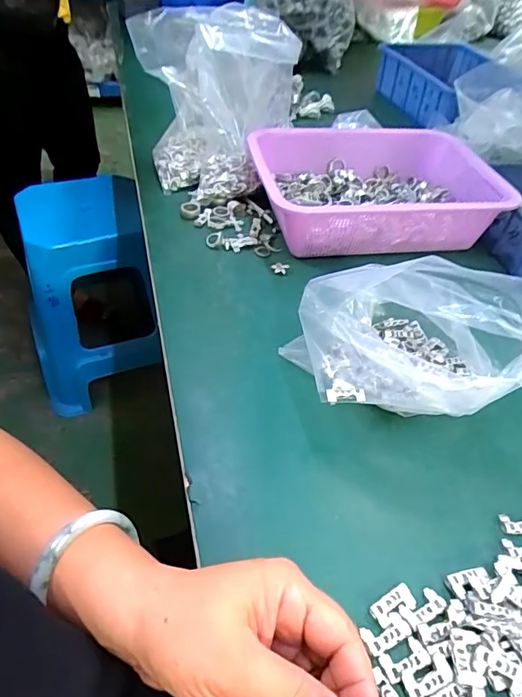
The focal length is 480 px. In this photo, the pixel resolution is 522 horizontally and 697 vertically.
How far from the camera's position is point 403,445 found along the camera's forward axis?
0.41 m

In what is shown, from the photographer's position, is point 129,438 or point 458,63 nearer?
point 458,63

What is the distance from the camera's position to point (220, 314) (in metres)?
0.50

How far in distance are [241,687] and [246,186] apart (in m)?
0.59

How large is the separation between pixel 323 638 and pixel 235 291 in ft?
1.25

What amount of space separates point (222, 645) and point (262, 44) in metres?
0.60

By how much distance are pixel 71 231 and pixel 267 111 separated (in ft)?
1.68

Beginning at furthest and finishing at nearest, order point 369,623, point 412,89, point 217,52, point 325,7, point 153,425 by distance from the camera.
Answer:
point 153,425, point 325,7, point 412,89, point 217,52, point 369,623

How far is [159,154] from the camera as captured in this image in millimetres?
683

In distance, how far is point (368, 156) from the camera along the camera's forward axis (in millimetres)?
696

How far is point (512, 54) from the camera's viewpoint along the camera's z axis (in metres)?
1.04

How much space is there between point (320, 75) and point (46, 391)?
1.03 meters

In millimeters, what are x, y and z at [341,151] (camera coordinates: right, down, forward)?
(111, -272, 684)

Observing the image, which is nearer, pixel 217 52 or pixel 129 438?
pixel 217 52

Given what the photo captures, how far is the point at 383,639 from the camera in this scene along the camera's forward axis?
11.34 inches

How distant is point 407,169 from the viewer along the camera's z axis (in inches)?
28.37

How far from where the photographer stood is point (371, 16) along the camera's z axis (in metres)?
1.29

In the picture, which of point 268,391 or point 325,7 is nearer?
point 268,391

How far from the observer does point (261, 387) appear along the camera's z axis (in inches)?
17.27

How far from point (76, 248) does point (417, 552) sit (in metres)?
0.92

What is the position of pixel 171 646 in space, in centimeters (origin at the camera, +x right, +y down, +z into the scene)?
(-3.7, 12.4, 19.4)

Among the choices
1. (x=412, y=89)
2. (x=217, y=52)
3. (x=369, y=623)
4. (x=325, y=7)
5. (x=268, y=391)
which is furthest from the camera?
(x=325, y=7)

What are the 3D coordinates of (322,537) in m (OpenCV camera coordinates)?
(0.045, 0.137, 0.342)
